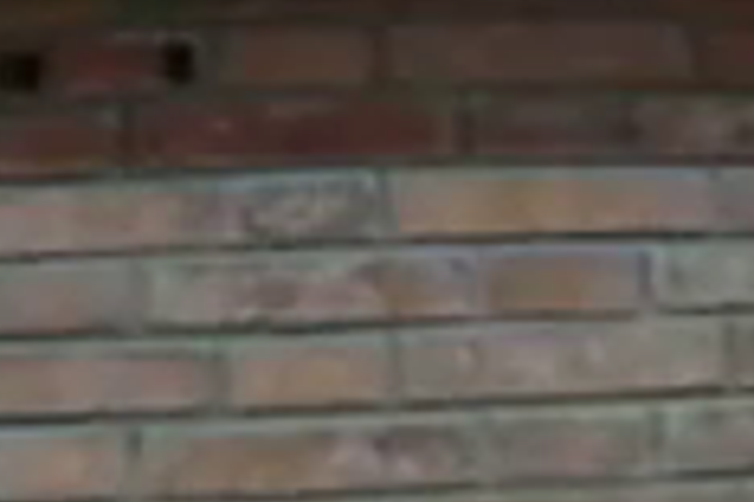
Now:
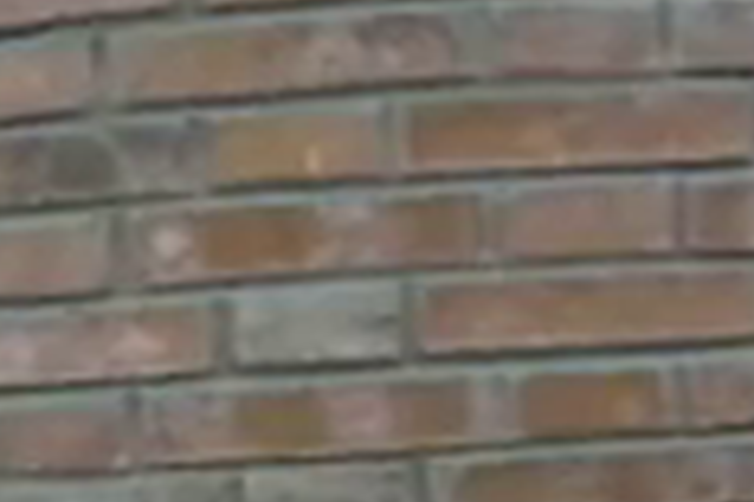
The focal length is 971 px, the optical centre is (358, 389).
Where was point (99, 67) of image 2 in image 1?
[134, 460]
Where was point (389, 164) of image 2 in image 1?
out of view
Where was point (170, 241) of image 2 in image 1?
out of view
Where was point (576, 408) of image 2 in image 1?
out of view
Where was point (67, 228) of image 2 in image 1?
out of view
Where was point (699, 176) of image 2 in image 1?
out of view
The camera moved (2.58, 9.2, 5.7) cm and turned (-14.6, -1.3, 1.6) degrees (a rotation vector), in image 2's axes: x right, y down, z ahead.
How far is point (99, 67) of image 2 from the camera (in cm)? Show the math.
In image 1: (134, 460)
Lens distortion: too large to triangulate
Depth by eye: about 59.2 cm
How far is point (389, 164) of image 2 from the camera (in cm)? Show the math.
In image 1: out of view, so can't triangulate
Depth by eye: about 60.6 cm
